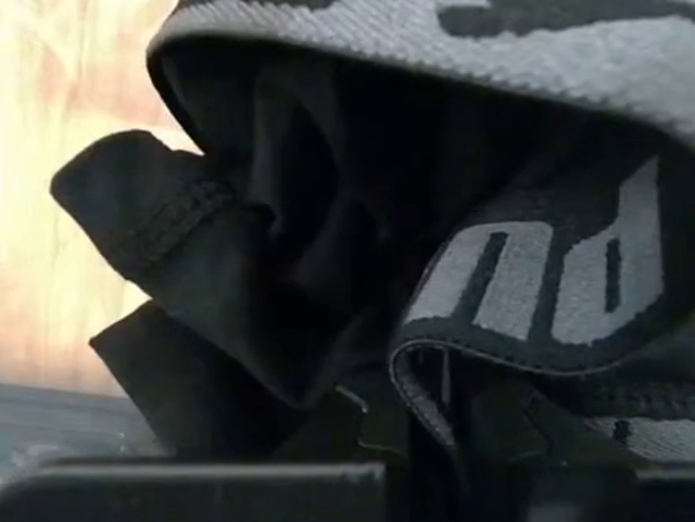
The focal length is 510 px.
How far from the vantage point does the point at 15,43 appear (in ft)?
0.51

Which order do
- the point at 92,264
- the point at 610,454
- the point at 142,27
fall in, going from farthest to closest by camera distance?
the point at 92,264, the point at 142,27, the point at 610,454

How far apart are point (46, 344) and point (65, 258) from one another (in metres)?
0.04

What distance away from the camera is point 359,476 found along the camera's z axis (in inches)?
1.34

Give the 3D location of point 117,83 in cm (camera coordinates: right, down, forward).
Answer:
(-7.2, -5.6, 16.3)

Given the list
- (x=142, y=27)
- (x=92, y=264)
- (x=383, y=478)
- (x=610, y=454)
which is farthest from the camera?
(x=92, y=264)

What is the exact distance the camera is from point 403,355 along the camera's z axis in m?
0.08

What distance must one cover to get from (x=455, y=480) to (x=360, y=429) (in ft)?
0.08

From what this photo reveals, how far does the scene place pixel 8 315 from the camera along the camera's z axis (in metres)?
0.19

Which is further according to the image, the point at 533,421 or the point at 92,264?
the point at 92,264

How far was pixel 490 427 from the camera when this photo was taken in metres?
0.06

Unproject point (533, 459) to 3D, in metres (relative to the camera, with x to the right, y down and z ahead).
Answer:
(0.020, 0.022, 0.055)

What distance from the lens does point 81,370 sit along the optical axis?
0.20 meters

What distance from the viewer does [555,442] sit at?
0.06 meters

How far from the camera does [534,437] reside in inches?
2.37

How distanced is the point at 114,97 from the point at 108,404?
0.389 feet

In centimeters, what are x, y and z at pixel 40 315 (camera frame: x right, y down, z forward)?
(-11.2, 2.0, 19.0)

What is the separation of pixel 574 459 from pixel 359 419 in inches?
1.00

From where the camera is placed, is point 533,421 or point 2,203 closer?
point 533,421

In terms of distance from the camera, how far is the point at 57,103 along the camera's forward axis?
0.536 ft

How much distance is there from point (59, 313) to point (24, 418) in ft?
0.15

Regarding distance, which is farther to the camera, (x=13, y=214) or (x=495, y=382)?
(x=13, y=214)

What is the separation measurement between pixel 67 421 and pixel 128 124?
11.9 centimetres
